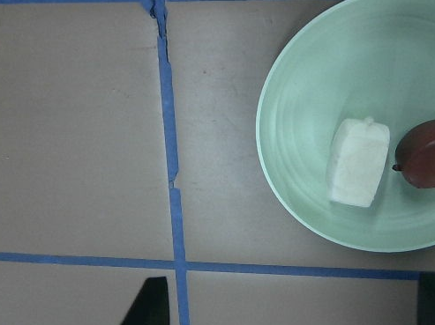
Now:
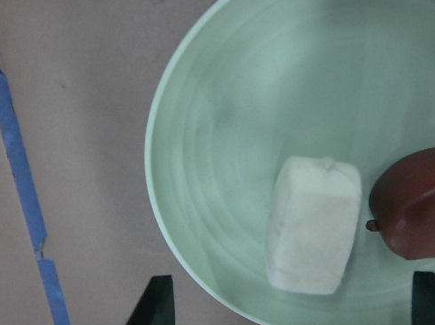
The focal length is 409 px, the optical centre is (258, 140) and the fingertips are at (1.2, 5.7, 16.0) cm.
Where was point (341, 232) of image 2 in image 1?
[376, 164]
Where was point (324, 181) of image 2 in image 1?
[366, 131]
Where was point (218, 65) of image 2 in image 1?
[303, 61]
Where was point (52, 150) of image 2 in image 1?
[191, 113]
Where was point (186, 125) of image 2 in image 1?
[280, 99]
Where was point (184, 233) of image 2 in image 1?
[273, 169]
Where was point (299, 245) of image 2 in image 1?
[349, 170]
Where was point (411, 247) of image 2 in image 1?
[421, 179]
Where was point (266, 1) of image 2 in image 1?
[337, 22]
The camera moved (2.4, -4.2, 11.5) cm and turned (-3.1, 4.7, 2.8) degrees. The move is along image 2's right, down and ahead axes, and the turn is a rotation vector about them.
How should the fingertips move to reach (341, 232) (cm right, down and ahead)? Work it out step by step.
Match in image 1: (376, 164)
Lens distortion: small
Without the rotation = (376, 164) rotated by (3.1, -4.7, -2.8) degrees = (341, 137)
Shift in y = 137 − 232 = -95 px
Pixels from centre = 137 − 140 = -3 px
Depth = (focal length × move down − pixels from centre × move ahead) ÷ shift = (409 × (-4.2) − (-3) × 11.5) ÷ (-95) = (-1717.8 − (-34.5)) ÷ (-95) = -1683.3 ÷ (-95) = 17.7 cm
Right of the camera = (x − centre x) × depth ÷ focal length = (341 − 258) × 17.7 ÷ 409 = 3.6 cm
Down from the camera = (y − centre y) × depth ÷ focal length = (232 − 140) × 17.7 ÷ 409 = 4.0 cm
From the fingertips = (right, down, depth) − fingertips = (3.6, 4.0, 17.7) − (1.2, 5.7, 16.0) = (2.4, -1.7, 1.7) cm
Is that point where the fingertips would close? no
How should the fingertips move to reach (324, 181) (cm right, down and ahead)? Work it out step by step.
Match in image 1: (366, 131)
Lens distortion: small
Without the rotation = (366, 131) rotated by (3.1, -4.7, -2.8) degrees = (330, 105)
Shift in y = 105 − 181 = -76 px
Pixels from centre = 105 − 140 = -35 px
Depth = (focal length × move down − pixels from centre × move ahead) ÷ shift = (409 × (-4.2) − (-35) × 11.5) ÷ (-76) = (-1717.8 − (-402.5)) ÷ (-76) = -1315.3 ÷ (-76) = 17.3 cm
Right of the camera = (x − centre x) × depth ÷ focal length = (324 − 258) × 17.3 ÷ 409 = 2.8 cm
Down from the camera = (y − centre y) × depth ÷ focal length = (181 − 140) × 17.3 ÷ 409 = 1.7 cm
From the fingertips = (right, down, depth) − fingertips = (2.8, 1.7, 17.3) − (1.2, 5.7, 16.0) = (1.6, -4.0, 1.3) cm
Is that point where the fingertips would close? no
